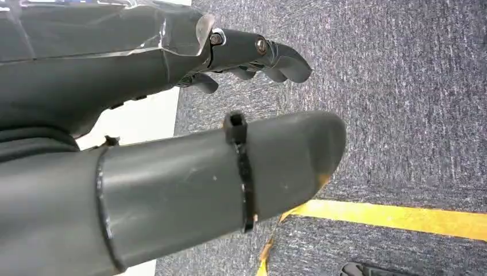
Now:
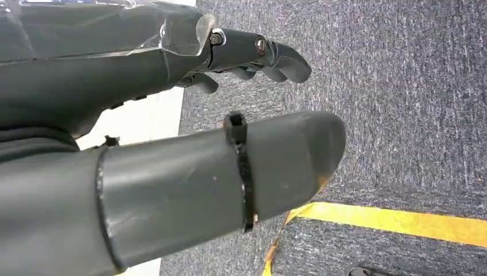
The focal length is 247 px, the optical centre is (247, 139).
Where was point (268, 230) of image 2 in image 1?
[263, 228]
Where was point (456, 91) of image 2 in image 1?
[442, 89]
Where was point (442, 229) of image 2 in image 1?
[431, 223]
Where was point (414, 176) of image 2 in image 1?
[405, 171]
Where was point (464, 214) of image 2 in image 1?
[451, 208]
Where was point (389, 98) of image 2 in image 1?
[380, 97]
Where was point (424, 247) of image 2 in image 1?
[414, 240]
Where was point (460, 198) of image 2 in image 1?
[448, 191]
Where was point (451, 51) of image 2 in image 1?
[438, 51]
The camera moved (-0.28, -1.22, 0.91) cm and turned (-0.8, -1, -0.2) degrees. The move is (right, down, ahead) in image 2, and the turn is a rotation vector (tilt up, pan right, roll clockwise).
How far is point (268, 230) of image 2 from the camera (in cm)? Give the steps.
Match in image 1: (263, 228)
Lens distortion: small
Corrected for the turn = (263, 228) rotated by (0.8, 1, 0.2) degrees = (267, 224)
Disparity in y = 224 - 230 = -6 px, too small to triangulate
Depth ≈ 67.6 cm
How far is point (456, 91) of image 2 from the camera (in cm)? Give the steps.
Match in image 1: (442, 89)
Lens distortion: small
Corrected for the turn = (442, 89) rotated by (0.8, 1, 0.2) degrees = (450, 85)
Disparity in x = 450 - 456 = -6 px, too small to triangulate
Depth ≈ 44.3 cm
